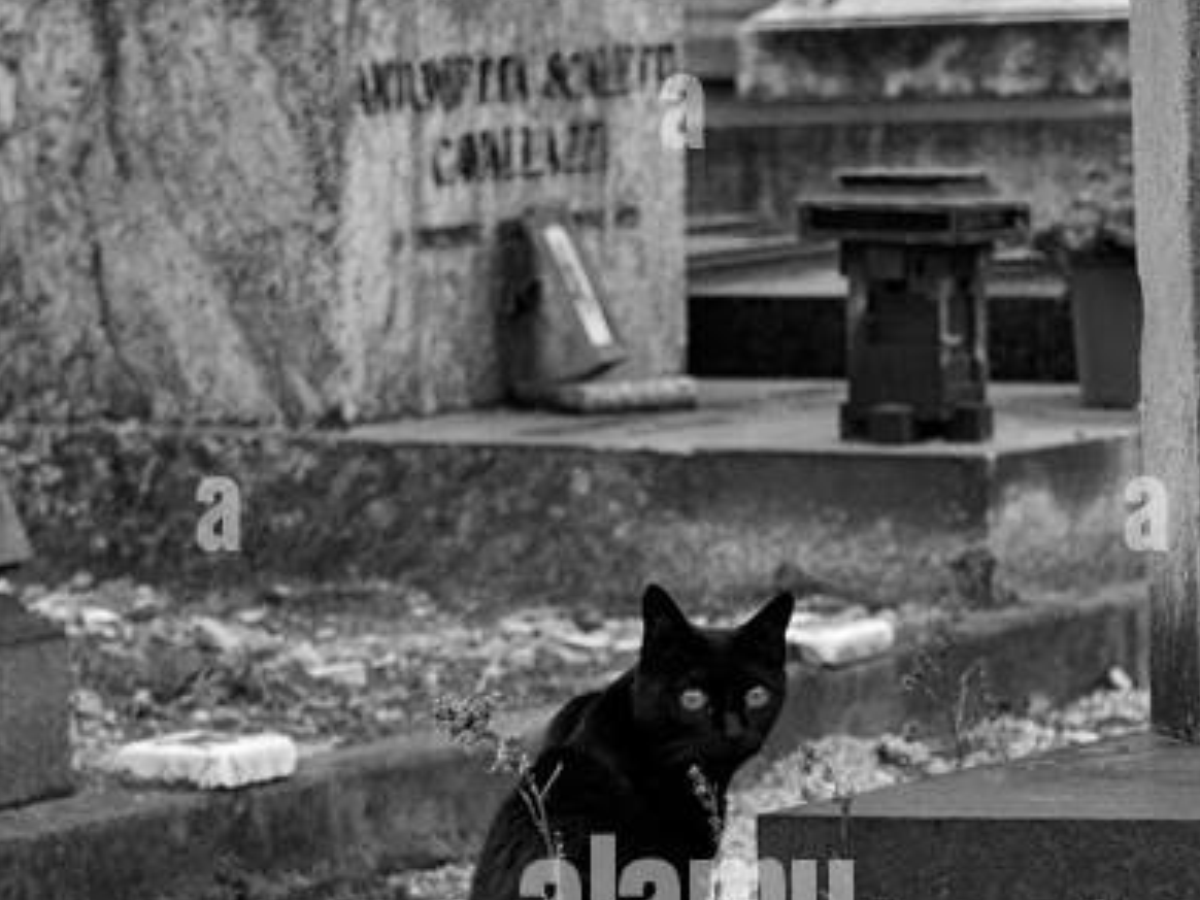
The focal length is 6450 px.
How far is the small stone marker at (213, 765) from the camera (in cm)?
1027.3
